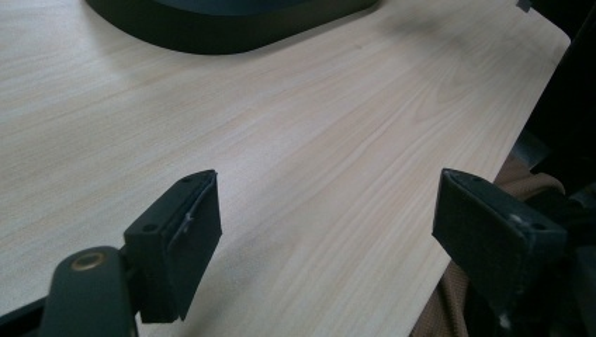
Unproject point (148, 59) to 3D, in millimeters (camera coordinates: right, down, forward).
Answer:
(-89, -65, 180)

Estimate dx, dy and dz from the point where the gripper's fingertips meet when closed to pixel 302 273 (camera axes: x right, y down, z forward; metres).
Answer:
(-0.007, 0.042, 0.032)

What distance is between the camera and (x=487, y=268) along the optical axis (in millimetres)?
75

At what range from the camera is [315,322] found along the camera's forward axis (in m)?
0.136

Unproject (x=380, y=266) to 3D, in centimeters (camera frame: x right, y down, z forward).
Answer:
(4.3, 5.1, 16.0)

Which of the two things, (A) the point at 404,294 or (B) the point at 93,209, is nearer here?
(B) the point at 93,209

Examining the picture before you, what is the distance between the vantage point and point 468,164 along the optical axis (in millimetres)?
226

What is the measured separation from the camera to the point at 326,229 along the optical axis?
0.530 ft

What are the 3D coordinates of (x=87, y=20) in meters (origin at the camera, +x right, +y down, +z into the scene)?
(-0.125, -0.088, 0.180)

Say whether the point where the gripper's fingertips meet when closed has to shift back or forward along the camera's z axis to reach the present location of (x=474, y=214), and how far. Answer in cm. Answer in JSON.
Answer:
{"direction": "back", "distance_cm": 3.5}

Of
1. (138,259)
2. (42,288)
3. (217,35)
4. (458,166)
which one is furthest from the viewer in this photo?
(458,166)

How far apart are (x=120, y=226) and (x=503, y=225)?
138 mm

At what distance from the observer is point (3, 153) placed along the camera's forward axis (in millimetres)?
130

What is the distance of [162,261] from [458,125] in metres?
0.248

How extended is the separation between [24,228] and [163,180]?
0.054m

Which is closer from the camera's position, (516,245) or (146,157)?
(516,245)

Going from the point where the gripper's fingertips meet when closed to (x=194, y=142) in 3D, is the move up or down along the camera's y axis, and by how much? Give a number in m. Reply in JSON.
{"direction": "up", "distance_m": 0.021}

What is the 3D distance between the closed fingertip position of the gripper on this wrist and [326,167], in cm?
6.9

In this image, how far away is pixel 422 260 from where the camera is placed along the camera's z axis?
170 mm

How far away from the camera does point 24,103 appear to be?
144 millimetres

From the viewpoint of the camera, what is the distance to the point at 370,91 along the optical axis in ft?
0.761

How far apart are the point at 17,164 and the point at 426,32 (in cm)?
34.0

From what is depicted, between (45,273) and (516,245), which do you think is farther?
(45,273)

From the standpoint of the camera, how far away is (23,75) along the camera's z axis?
0.493 ft

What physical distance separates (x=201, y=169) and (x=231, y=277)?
5.6 centimetres

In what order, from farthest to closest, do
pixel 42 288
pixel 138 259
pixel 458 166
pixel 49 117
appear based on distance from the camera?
1. pixel 458 166
2. pixel 49 117
3. pixel 42 288
4. pixel 138 259

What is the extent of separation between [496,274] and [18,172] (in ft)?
0.578
